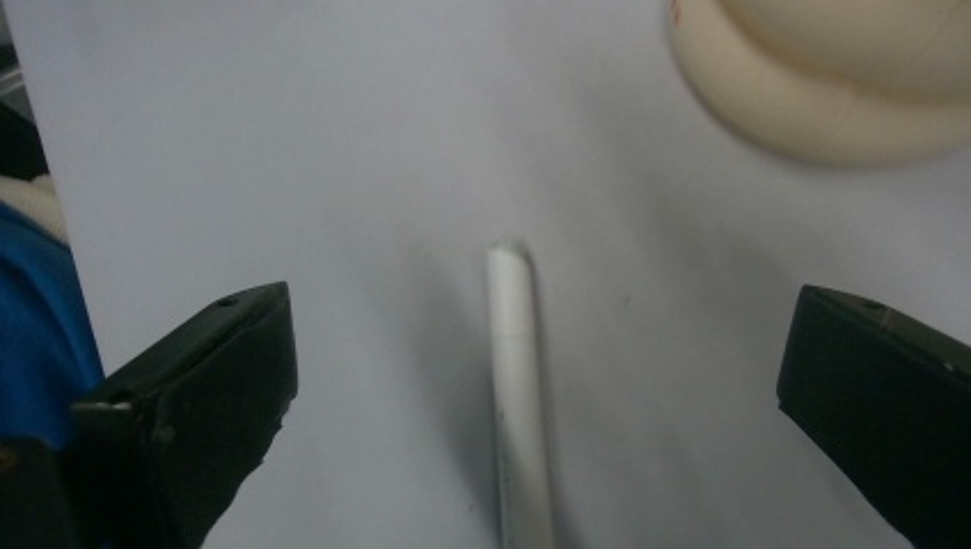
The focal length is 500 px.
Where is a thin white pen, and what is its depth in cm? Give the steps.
Position in the image: (518, 378)
Edges: (496, 398), (542, 394)
Apparent size = √((542 - 496)² + (398 - 394)²) = 46 px
Physical size ≈ 1.2 cm
Depth = focal length · physical size / apparent size = 500 · 1.2 / 46 = 13.0 cm
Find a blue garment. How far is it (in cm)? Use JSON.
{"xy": [40, 332], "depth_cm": 17.9}
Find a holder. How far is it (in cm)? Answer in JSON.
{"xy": [837, 81], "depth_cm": 11.6}
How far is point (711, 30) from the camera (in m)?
0.133
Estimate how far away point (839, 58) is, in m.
0.108
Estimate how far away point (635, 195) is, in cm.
15.3
